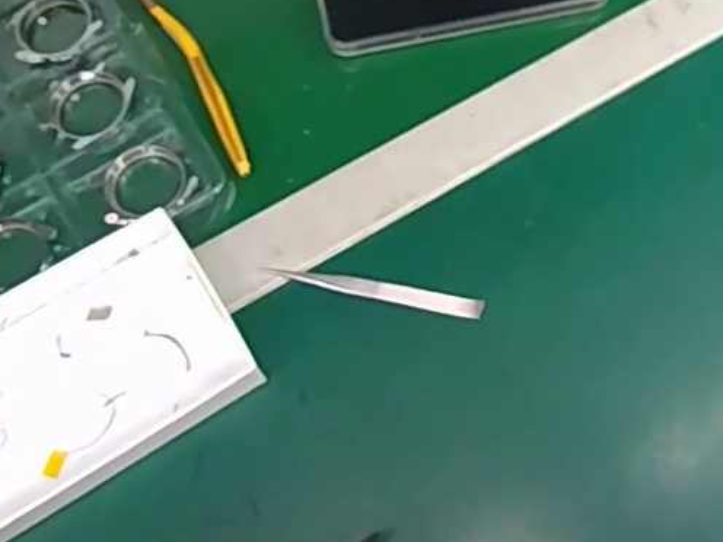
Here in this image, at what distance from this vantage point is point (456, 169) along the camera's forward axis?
1.496 ft

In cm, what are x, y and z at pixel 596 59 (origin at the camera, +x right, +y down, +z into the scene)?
(13.0, -11.7, 47.0)

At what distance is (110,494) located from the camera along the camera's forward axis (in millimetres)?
413

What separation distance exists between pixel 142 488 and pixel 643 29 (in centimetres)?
35.5

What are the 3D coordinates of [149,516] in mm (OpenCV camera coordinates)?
(-96, 113, 408)

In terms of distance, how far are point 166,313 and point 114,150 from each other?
0.103 m

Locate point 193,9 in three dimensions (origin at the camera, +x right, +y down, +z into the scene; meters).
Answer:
(-0.095, -0.150, 0.507)

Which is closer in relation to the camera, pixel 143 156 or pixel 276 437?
pixel 276 437

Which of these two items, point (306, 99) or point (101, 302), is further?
point (306, 99)

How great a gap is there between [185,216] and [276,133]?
0.231ft

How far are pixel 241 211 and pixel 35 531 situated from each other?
7.14 inches

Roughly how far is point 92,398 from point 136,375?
0.022m

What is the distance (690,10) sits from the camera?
18.81 inches

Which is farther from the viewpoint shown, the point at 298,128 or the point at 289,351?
the point at 298,128

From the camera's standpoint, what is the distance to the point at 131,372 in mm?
429

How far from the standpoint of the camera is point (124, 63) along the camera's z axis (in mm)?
498

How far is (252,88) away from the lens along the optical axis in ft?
1.615

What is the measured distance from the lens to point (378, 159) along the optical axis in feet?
1.508

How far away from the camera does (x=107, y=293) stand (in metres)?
0.444

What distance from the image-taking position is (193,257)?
44.6 cm

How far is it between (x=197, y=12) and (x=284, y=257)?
165mm
